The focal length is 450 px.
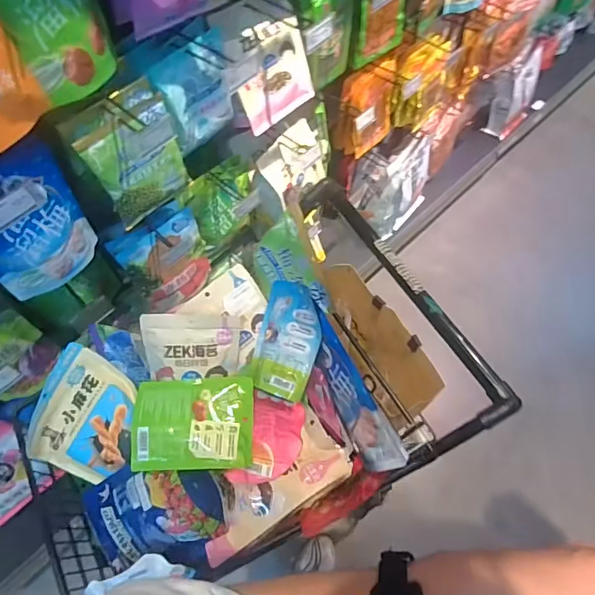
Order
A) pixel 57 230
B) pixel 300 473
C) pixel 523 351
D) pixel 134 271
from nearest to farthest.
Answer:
pixel 300 473, pixel 57 230, pixel 134 271, pixel 523 351

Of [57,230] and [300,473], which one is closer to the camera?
[300,473]

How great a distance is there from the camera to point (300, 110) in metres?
1.215

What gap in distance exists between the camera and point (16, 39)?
0.585 m

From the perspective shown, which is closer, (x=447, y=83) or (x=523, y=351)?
(x=447, y=83)

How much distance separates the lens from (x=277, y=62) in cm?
98.4

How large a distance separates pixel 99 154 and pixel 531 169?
210.0 cm

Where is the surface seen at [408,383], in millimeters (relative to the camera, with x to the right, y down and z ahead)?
(215, 165, 881)

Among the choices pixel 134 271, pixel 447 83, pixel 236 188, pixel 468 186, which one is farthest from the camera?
pixel 468 186

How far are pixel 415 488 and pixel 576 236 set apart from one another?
149.9 centimetres

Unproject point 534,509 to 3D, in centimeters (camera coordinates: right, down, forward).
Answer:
(72.5, 64.8, 140.7)

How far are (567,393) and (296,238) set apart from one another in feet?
4.956

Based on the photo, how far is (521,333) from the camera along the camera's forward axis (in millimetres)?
1792

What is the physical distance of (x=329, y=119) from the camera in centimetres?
137.4

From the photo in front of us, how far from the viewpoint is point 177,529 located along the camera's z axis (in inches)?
26.37

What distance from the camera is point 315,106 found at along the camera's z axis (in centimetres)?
131.3

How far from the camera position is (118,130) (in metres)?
0.767

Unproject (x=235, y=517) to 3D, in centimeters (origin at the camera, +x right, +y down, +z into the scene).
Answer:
(-9.1, 32.0, 66.9)

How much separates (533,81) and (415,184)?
0.802m

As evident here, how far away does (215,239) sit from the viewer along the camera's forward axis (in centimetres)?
118.9

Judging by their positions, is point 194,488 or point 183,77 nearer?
point 194,488

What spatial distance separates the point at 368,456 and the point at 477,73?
5.262ft

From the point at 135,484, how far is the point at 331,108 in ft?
3.648
